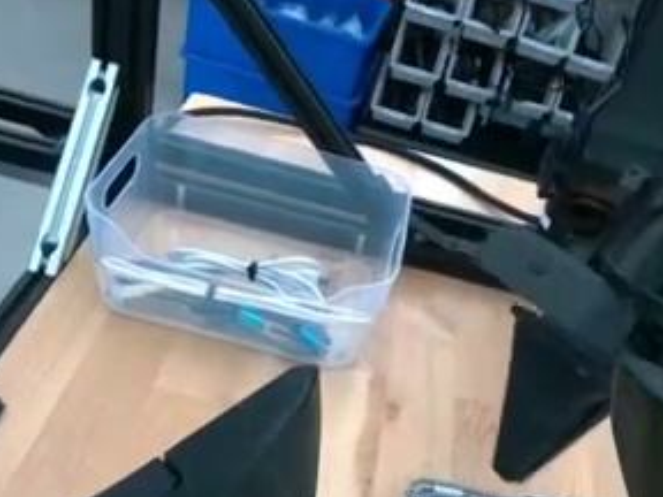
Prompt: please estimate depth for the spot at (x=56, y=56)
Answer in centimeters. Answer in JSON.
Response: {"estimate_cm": 244.8}

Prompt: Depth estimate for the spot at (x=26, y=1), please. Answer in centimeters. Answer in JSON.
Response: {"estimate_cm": 271.7}

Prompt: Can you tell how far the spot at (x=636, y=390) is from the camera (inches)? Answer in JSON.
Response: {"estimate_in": 3.7}

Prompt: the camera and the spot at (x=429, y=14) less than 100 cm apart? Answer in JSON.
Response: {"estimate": false}

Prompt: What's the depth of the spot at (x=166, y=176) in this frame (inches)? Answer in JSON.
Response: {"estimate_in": 22.7}

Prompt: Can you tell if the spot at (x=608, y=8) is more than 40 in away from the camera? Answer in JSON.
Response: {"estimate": true}

